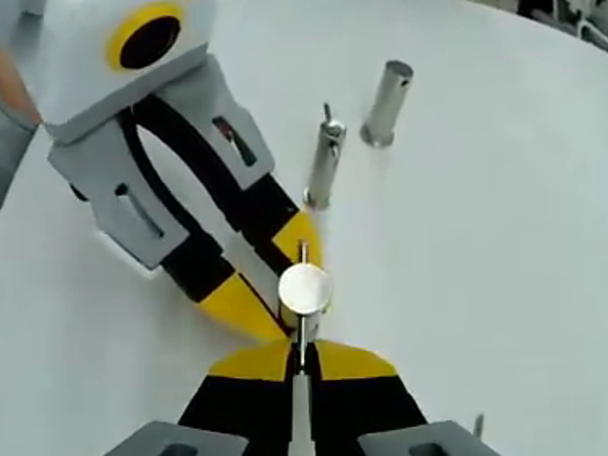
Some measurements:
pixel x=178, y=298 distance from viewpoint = 17.8 cm
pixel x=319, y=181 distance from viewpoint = 19.4 cm
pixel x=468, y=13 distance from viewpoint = 41.3 cm
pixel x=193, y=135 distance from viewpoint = 13.4 cm
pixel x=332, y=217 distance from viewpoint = 21.3 cm
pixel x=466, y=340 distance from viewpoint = 18.0 cm
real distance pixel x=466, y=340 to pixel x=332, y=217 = 11.4 cm
